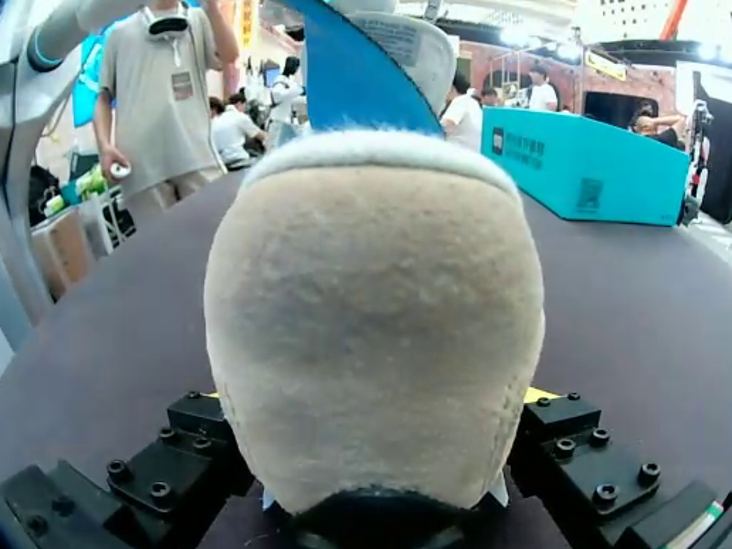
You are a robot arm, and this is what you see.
Input: From where this photo was taken, how far away is the spot at pixel (x=409, y=431)?
Output: Depth: 4.8 centimetres.
Input: From where this photo was taken, how far away is the spot at pixel (x=207, y=151)?
Output: Depth: 83.3 centimetres.
Input: From where this photo was taken, how far away is the spot at pixel (x=165, y=126)?
Output: Depth: 67.9 centimetres.
Input: From where this photo was taken, how far away is the spot at pixel (x=265, y=67)?
Output: Depth: 382.1 centimetres.
Input: From where this photo was taken, how far away is the spot at pixel (x=185, y=193)?
Output: Depth: 82.3 centimetres.
Input: From where this photo was taken, how far away is the spot at pixel (x=294, y=78)?
Output: Depth: 258.8 centimetres.
Input: Guess how far the spot at pixel (x=399, y=396) is from the lens.
Output: About 4.7 centimetres from the camera.
